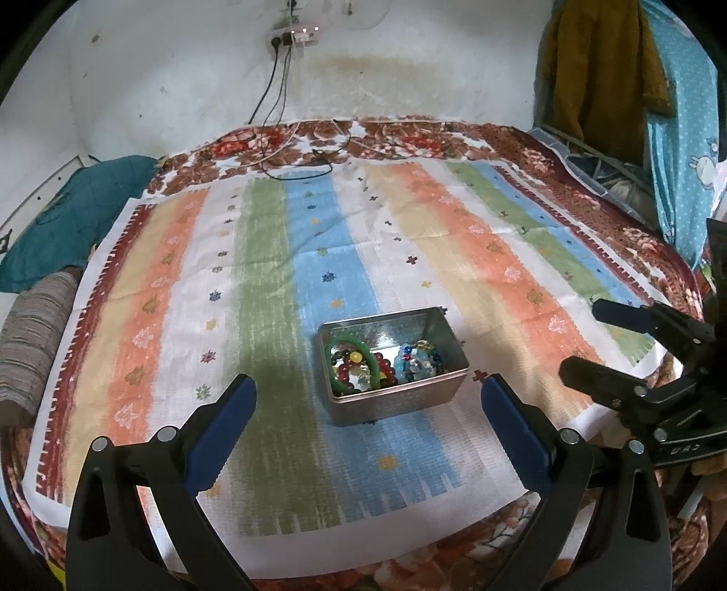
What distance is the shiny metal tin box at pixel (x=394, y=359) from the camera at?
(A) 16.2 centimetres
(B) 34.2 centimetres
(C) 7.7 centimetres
B
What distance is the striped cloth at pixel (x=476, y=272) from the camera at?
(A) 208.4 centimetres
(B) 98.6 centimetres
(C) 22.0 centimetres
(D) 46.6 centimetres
D
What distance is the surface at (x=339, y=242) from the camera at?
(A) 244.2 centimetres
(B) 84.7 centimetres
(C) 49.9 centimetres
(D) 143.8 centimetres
C
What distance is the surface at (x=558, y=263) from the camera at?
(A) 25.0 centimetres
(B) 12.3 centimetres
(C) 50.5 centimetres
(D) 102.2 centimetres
C
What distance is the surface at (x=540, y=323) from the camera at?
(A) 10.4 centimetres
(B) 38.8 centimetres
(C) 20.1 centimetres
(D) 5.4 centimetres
B
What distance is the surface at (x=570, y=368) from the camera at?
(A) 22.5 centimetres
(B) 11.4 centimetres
B
